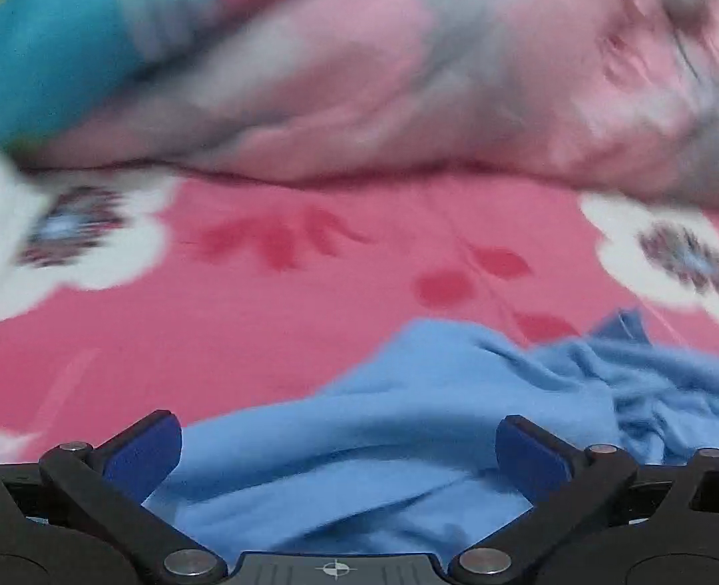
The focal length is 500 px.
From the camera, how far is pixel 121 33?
0.35m

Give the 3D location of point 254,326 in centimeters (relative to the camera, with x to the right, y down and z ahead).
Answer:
(-6.5, 2.1, 30.6)

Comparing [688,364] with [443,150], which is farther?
[443,150]

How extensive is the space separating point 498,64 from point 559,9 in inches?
4.42

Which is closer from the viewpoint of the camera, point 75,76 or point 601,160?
point 75,76

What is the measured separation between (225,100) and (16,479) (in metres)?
0.41

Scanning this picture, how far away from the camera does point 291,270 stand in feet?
1.17

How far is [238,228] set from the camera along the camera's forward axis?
403mm

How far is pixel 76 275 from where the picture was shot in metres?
0.34

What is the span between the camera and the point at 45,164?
0.42 m

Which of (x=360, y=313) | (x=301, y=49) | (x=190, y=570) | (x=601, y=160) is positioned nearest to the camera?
(x=190, y=570)

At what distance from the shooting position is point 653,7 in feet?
1.74

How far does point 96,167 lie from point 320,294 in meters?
0.32

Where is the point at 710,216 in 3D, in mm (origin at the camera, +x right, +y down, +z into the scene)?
(437, -96, 509)

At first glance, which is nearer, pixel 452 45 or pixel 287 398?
pixel 287 398

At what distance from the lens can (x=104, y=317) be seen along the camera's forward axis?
0.982ft

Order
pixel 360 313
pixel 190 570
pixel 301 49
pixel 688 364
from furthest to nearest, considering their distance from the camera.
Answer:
pixel 301 49
pixel 360 313
pixel 688 364
pixel 190 570

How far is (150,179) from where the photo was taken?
1.522ft

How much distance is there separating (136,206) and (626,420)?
424 millimetres

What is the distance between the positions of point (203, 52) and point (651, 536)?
46.6 cm

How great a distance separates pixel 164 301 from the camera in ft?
1.04

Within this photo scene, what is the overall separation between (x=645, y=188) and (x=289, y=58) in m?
0.40

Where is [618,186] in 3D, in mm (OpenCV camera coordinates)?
(286, -117, 495)
